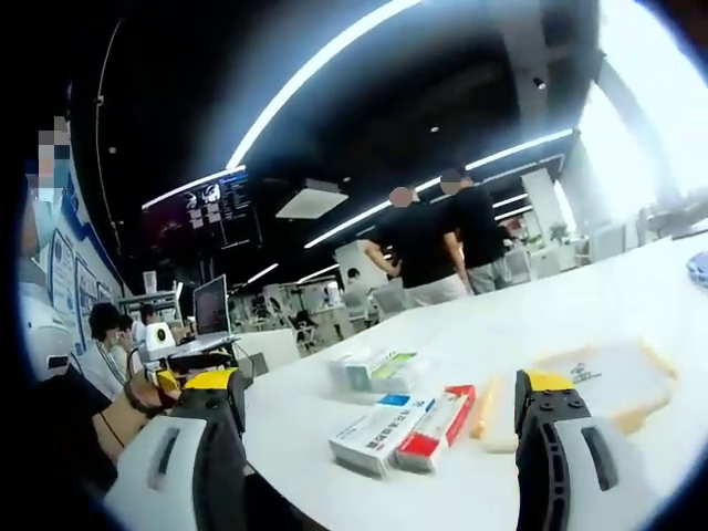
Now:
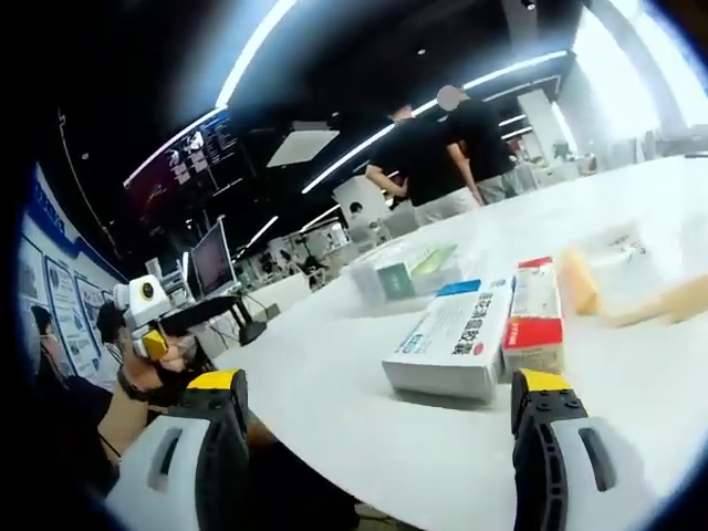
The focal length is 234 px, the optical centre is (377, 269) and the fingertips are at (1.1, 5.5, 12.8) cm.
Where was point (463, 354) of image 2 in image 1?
[370, 448]
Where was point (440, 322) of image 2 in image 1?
[371, 424]
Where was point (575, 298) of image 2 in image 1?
[472, 424]
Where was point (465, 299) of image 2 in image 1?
[392, 410]
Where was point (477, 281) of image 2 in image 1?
[407, 397]
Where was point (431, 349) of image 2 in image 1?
[356, 440]
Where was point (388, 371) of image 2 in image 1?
[332, 446]
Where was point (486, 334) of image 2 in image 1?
[389, 439]
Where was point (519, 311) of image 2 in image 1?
[419, 428]
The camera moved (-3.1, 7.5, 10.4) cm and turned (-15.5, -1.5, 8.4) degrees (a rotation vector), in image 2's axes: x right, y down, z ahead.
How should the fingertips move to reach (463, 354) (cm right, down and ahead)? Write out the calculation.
In image 1: (370, 448)
Lens distortion: large, but it has little effect on this depth
Without the rotation = (370, 448) rotated by (15.5, 1.5, -8.4) degrees = (395, 362)
Shift in x = 395 - 463 = -68 px
Pixels from centre = 395 - 377 = 18 px
Depth = (focal length · move right - pixels from centre · move ahead) / shift = (234 · (-3.1) - 18 · 10.4) / (-68) = (-725.4 - 187.2) / (-68) = -912.6 / (-68) = 13.4 cm
Right of the camera ≈ 5.4 cm
Down from the camera ≈ 5.4 cm
Offset = (right, down, depth) - fingertips = (5.4, 5.4, 13.4) - (1.1, 5.5, 12.8) = (4.3, -0.1, 0.6) cm
Between the fingers? maybe
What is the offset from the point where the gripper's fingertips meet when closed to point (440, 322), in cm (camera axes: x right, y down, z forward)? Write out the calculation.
In image 1: (371, 424)
Lens distortion: large, but it has little effect on this depth
Without the rotation = (371, 424) rotated by (15.5, 1.5, -8.4) degrees = (393, 344)
Shift in x = 393 - 440 = -47 px
Pixels from centre = 393 - 377 = 16 px
Depth = (focal length · move right - pixels from centre · move ahead) / shift = (234 · (-3.1) - 16 · 10.4) / (-47) = (-725.4 - 166.4) / (-47) = -891.8 / (-47) = 19.0 cm
Right of the camera ≈ 5.4 cm
Down from the camera ≈ 4.5 cm
Offset = (right, down, depth) - fingertips = (5.4, 4.5, 19.0) - (1.1, 5.5, 12.8) = (4.3, -1.0, 6.2) cm
Between the fingers? no
